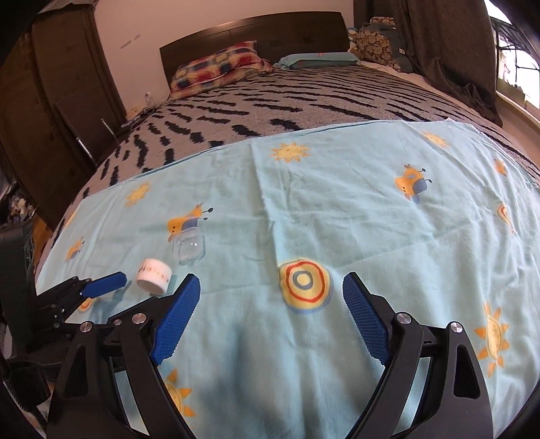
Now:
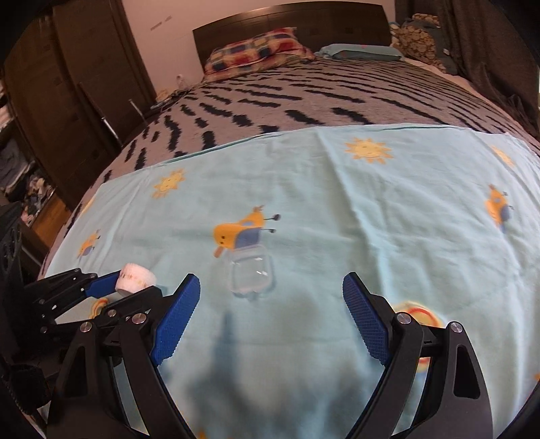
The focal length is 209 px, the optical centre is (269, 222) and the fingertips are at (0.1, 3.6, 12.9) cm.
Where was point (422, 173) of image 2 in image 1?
[332, 163]
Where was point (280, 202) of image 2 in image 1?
[215, 199]
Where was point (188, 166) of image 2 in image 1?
[153, 179]
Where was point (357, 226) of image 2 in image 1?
[263, 208]
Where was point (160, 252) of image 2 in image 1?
[132, 244]
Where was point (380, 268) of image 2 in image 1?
[275, 235]
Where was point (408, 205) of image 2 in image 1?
[309, 189]
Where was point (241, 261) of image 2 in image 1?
[185, 241]
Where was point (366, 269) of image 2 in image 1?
[266, 236]
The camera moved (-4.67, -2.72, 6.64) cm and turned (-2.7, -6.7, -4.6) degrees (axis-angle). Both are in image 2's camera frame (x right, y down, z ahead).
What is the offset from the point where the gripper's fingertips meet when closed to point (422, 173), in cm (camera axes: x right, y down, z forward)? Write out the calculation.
Same point in image 1: (332, 163)
Lens distortion: too large to triangulate
Depth ≈ 17.4 cm
Right of the camera ≈ 16.4 cm
Down from the camera ≈ -5.2 cm
From the fingertips = (right, down, depth) − fingertips = (16.4, -5.2, 17.4) − (0.1, 3.6, 12.9) = (16.3, -8.8, 4.5) cm
Would the fingertips close on that exact spot? no
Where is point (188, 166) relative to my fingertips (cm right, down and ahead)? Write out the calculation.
Same point in image 1: (153, 179)
Lens distortion: too large to triangulate
Depth ≈ 30.8 cm
Right of the camera ≈ -12.9 cm
Down from the camera ≈ -8.8 cm
From the fingertips = (right, down, depth) − fingertips = (-12.9, -8.8, 30.8) − (0.1, 3.6, 12.9) = (-13.0, -12.4, 17.9) cm
Would the fingertips close on that exact spot? no
